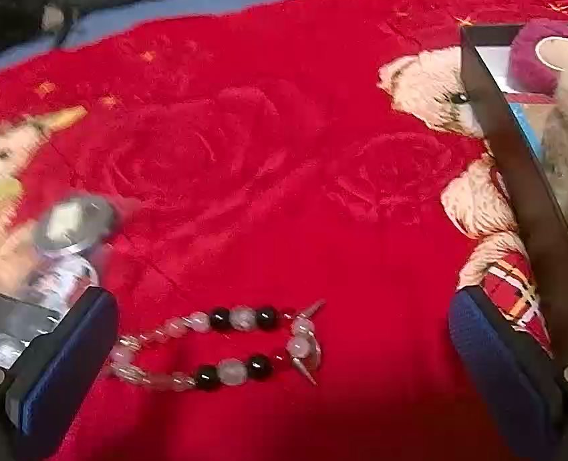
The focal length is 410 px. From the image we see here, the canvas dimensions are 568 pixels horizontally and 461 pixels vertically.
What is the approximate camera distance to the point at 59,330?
0.294ft

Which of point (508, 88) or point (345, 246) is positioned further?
point (508, 88)

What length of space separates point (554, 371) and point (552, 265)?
0.068 meters

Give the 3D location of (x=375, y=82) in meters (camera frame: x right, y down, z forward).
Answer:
(0.066, -0.104, 0.275)

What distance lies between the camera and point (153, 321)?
17.1 centimetres

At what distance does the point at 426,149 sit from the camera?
213mm

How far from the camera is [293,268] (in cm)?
17.6

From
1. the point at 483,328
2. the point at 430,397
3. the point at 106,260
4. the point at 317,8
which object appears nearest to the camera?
the point at 483,328

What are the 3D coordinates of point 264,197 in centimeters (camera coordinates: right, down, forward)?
(-1.0, -1.7, 21.3)

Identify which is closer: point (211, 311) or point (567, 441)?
point (567, 441)

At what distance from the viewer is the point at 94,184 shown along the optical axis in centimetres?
24.8

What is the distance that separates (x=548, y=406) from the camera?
2.45 inches

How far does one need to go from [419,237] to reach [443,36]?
0.226 meters

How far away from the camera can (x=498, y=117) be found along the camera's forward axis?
0.178m

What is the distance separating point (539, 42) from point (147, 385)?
10.95 inches

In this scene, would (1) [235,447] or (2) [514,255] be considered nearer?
(1) [235,447]

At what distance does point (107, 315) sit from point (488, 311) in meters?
0.103

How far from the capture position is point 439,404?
0.120 metres

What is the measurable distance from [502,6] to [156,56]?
1.214 feet

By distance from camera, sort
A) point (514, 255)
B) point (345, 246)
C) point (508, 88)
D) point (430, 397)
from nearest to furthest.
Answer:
point (430, 397) < point (514, 255) < point (345, 246) < point (508, 88)

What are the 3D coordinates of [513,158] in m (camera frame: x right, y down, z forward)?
(0.103, -0.029, 0.162)

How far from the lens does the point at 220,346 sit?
0.155 m

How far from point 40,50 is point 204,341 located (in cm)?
67.3
